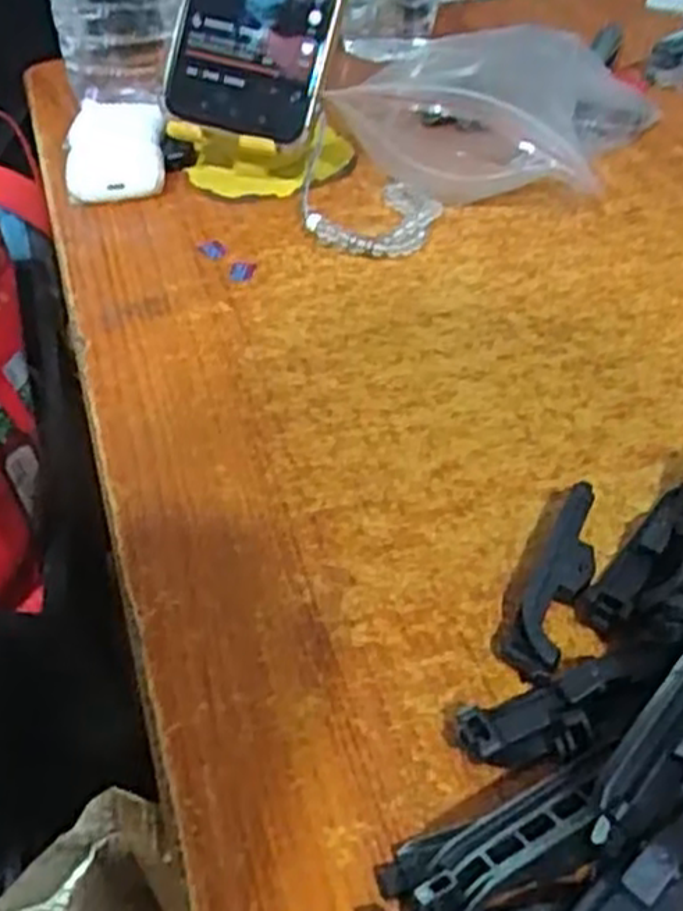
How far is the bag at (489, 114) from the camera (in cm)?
49.8
